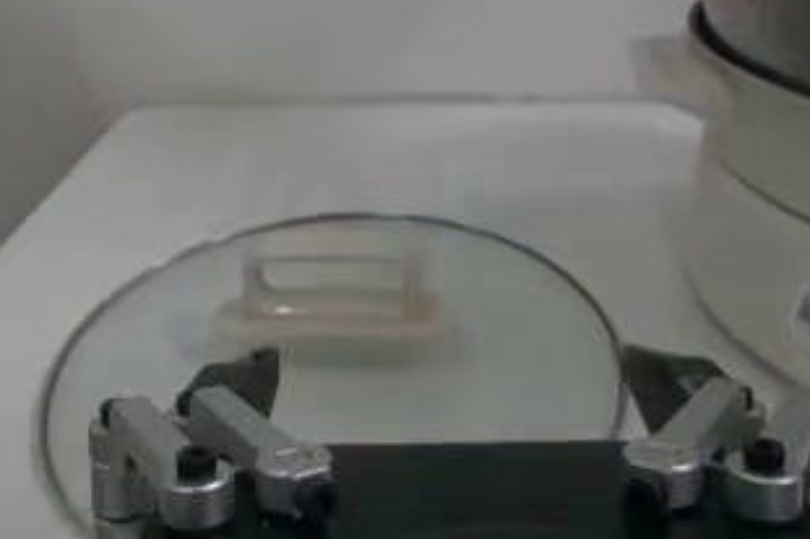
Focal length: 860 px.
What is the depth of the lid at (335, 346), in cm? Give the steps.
True size: about 29.1 cm
Opposite edges: (43, 394), (598, 304)
Size in pixels = sqrt((598 - 43)^2 + (394 - 304)^2) = 562 px
Distance = focal length * true size / size in pixels = 860 * 29.1 / 562 = 44.5 cm
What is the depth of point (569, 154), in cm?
65.1
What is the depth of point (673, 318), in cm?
46.2
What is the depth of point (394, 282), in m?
0.415
